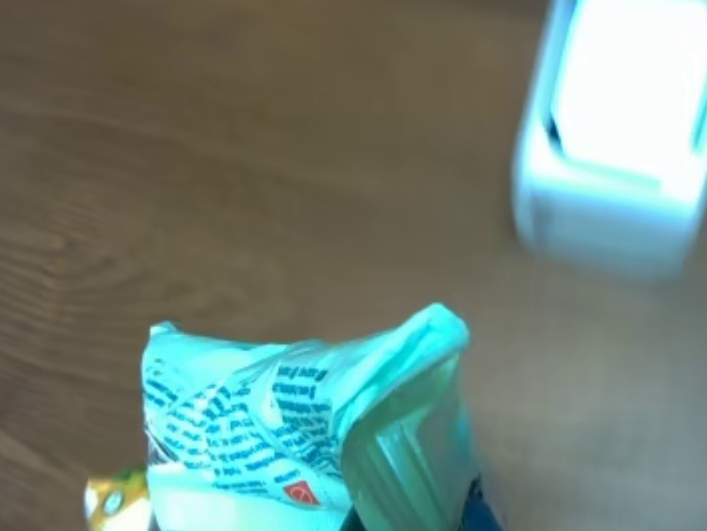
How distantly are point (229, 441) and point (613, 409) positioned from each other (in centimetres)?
25.1

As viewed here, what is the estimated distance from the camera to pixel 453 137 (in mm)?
408

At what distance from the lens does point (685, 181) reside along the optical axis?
290 millimetres

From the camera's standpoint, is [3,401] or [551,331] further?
[3,401]

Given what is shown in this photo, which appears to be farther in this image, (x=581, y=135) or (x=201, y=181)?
(x=201, y=181)

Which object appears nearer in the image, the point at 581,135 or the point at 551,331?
the point at 581,135

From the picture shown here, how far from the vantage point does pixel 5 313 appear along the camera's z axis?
0.445 metres

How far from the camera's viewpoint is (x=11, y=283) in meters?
0.454

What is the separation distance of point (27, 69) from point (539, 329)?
0.443 meters

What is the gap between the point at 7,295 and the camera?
45.0 cm

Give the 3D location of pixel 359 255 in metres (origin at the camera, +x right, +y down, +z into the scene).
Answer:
(0.005, -0.006, 0.392)

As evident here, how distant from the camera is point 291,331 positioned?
38.3 centimetres

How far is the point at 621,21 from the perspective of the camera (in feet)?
1.006

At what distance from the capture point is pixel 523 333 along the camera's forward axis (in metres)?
0.345

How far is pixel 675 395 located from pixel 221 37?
39.4 centimetres

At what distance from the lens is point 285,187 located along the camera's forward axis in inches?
16.79

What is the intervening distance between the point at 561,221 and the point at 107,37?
386 millimetres

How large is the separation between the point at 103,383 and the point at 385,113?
9.56 inches

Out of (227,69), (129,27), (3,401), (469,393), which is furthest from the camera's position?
(129,27)

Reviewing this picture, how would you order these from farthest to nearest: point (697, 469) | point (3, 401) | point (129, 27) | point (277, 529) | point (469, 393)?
1. point (129, 27)
2. point (3, 401)
3. point (469, 393)
4. point (697, 469)
5. point (277, 529)

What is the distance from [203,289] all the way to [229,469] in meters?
0.297

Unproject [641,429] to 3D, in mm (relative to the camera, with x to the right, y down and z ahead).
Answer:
(145, 82, 308)

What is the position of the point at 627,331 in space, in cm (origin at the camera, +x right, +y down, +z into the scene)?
(14.6, 3.5, 33.0)
